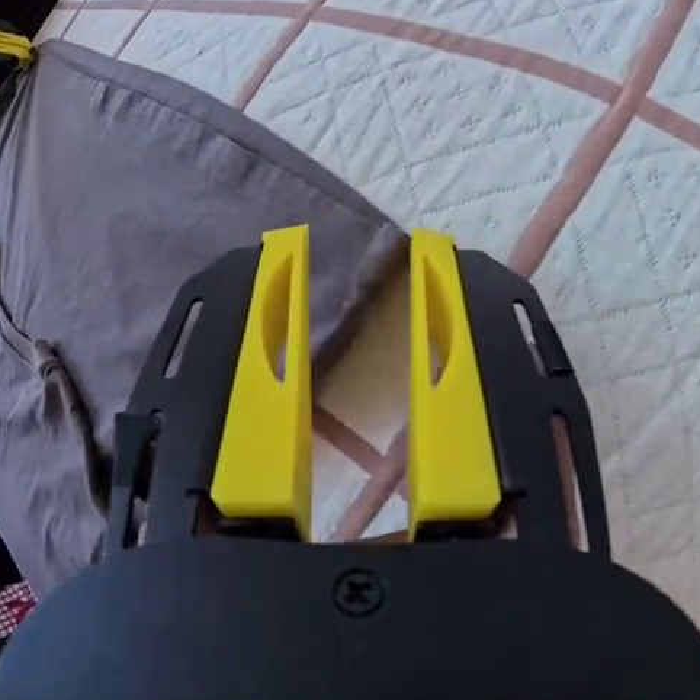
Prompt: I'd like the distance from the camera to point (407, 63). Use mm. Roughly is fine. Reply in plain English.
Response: From the lens, point (407, 63) is about 156 mm away.

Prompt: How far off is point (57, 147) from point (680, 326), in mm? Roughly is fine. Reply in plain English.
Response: Straight-line distance, point (680, 326) to point (57, 147): 454 mm.

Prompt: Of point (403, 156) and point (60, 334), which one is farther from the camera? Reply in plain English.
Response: Measured from the camera, the farther of point (60, 334) and point (403, 156) is point (60, 334).

